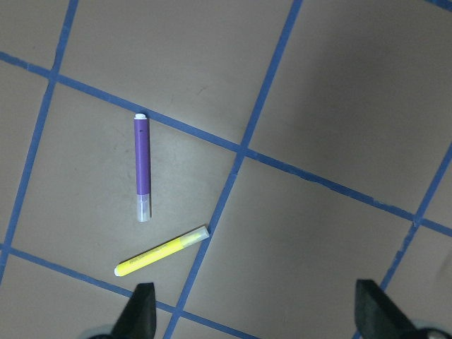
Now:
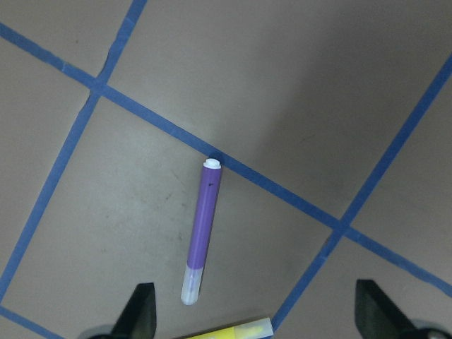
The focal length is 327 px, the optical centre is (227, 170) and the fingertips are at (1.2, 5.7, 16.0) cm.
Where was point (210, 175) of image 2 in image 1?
[139, 124]
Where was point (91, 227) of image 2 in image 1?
[65, 178]
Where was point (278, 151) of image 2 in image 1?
[185, 102]
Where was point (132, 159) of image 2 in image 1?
[85, 124]
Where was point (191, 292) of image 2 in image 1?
[144, 212]
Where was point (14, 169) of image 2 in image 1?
[5, 144]
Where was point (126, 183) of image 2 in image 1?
[85, 141]
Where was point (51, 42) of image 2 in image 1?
[17, 51]
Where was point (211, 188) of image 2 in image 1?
[142, 133]
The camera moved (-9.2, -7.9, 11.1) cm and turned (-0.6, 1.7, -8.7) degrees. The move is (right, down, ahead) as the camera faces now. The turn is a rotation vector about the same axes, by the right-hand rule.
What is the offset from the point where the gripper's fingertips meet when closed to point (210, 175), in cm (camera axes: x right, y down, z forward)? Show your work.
Match in image 1: (139, 124)
Lens distortion: small
Corrected for the turn = (139, 124) rotated by (0.6, -1.7, 8.7) degrees = (137, 106)
Shift in x = 137 - 210 = -73 px
Pixels from centre = 137 - 227 = -90 px
Depth = (focal length * move right - pixels from centre * move ahead) / shift = (327 * (-9.2) - (-90) * 11.1) / (-73) = (-3008.4 - (-999)) / (-73) = -2009.4 / (-73) = 27.5 cm
Right of the camera = (x - centre x) * depth / focal length = (210 - 227) * 27.5 / 327 = -1.4 cm
Down from the camera = (y - centre y) * depth / focal length = (175 - 170) * 27.5 / 327 = 0.4 cm
From the fingertips = (right, down, depth) - fingertips = (-1.4, 0.4, 27.5) - (1.2, 5.7, 16.0) = (-2.6, -5.3, 11.5) cm
Would closing now pinch that exact spot? no
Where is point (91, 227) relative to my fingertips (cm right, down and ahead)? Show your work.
Match in image 1: (65, 178)
Lens distortion: small
Corrected for the turn = (65, 178) rotated by (0.6, -1.7, 8.7) degrees = (54, 149)
Shift in y = 149 - 227 = -78 px
Pixels from centre = 149 - 170 = -21 px
Depth = (focal length * move down - pixels from centre * move ahead) / shift = (327 * (-7.9) - (-21) * 11.1) / (-78) = (-2583.3 - (-233.1)) / (-78) = -2350.2 / (-78) = 30.1 cm
Right of the camera = (x - centre x) * depth / focal length = (91 - 227) * 30.1 / 327 = -12.5 cm
Down from the camera = (y - centre y) * depth / focal length = (227 - 170) * 30.1 / 327 = 5.2 cm
From the fingertips = (right, down, depth) - fingertips = (-12.5, 5.2, 30.1) - (1.2, 5.7, 16.0) = (-13.7, -0.5, 14.1) cm
Would closing now pinch that exact spot? no
